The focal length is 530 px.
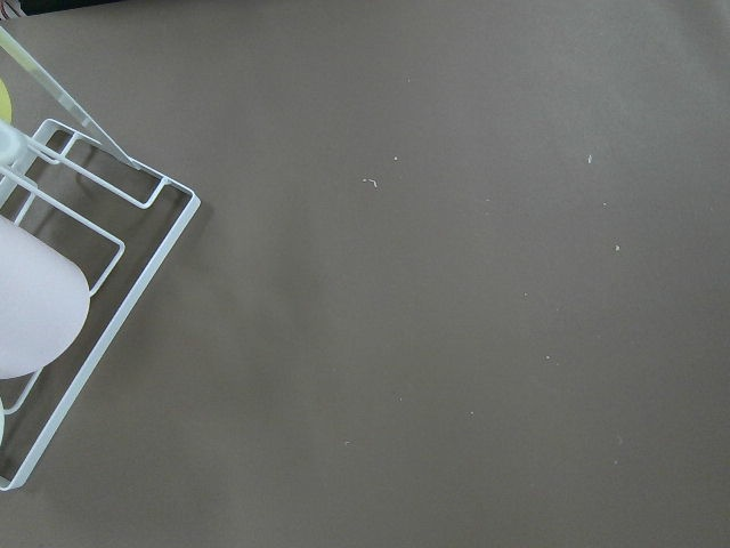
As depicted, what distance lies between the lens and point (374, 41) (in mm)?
423

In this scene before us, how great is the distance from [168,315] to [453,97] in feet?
0.878

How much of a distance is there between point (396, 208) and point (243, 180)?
0.115m

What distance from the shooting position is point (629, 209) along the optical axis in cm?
39.0

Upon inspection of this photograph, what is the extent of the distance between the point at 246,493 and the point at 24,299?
18.0 cm

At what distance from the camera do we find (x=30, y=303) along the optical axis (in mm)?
252

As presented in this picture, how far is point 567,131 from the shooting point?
40.5 cm

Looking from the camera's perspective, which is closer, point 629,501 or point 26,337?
point 26,337

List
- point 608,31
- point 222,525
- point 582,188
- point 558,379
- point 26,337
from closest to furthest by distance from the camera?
1. point 26,337
2. point 222,525
3. point 558,379
4. point 582,188
5. point 608,31

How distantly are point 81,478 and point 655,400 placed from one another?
38.3 cm

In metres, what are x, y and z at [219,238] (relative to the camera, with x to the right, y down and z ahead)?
(-0.105, -0.028, 0.383)

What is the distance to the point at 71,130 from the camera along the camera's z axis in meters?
0.394

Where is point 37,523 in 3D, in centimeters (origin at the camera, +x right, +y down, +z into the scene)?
(-21.0, 15.8, 33.7)

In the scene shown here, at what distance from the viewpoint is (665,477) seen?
1.135ft

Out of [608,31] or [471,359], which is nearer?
[471,359]

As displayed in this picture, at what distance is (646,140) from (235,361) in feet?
1.133

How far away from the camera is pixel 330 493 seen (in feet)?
1.123

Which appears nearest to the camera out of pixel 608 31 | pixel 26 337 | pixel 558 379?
pixel 26 337

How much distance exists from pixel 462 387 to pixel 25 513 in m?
0.295

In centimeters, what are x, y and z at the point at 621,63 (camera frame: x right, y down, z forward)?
(20.3, -16.9, 42.0)

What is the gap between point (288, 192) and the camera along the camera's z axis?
0.392 metres

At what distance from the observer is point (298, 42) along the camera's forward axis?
16.63 inches

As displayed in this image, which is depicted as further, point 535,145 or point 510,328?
point 535,145
